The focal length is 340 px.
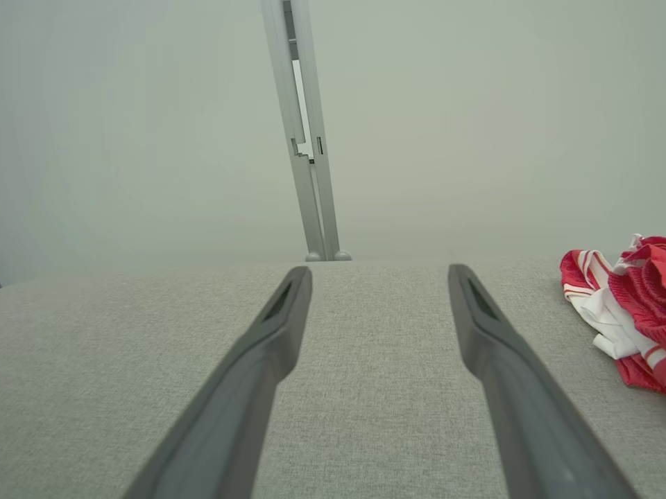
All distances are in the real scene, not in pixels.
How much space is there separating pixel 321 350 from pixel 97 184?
0.809 metres

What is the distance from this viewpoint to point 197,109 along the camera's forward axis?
73.0 centimetres

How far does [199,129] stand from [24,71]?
406mm

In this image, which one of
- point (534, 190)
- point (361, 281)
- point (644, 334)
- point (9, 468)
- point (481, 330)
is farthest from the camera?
point (534, 190)

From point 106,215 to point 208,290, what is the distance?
1.986 feet

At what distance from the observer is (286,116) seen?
702 mm

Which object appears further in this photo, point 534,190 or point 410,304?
point 534,190

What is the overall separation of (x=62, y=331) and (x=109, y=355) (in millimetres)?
103

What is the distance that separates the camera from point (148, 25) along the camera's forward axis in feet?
2.218

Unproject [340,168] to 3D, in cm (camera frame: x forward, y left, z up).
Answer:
(72.6, -1.7, 17.1)

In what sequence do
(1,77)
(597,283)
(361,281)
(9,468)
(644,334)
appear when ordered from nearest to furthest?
(644,334)
(9,468)
(597,283)
(361,281)
(1,77)

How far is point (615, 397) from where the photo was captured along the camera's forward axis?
0.749 feet

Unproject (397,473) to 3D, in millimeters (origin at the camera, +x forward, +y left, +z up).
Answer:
(211, -40, -141)

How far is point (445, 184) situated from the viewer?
69.3 centimetres

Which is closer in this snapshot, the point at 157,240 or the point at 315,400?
the point at 315,400

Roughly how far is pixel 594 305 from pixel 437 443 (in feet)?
0.649

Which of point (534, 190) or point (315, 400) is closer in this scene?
point (315, 400)

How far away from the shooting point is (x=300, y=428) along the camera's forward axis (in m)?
0.248

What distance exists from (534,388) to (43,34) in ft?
3.369

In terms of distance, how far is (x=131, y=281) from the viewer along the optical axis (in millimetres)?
520

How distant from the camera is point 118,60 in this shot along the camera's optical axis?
718 millimetres

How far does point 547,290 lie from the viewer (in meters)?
0.355

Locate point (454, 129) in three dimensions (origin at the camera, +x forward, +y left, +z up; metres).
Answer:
(0.644, -0.235, 0.234)
